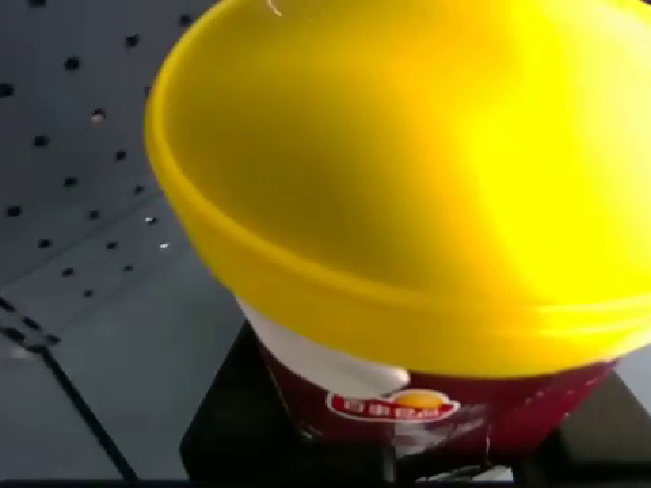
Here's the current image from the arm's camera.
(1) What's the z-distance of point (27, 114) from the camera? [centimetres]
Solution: Looks like 19.2 centimetres.
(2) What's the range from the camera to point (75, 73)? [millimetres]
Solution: The camera is 195 millimetres from point (75, 73).
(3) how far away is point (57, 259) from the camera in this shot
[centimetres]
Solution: 24.3 centimetres or so.
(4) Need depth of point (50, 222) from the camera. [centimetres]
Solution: About 22.8 centimetres.
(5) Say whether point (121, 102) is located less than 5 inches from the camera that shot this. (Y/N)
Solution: N
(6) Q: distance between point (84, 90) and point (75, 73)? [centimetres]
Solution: About 0.8 centimetres apart.
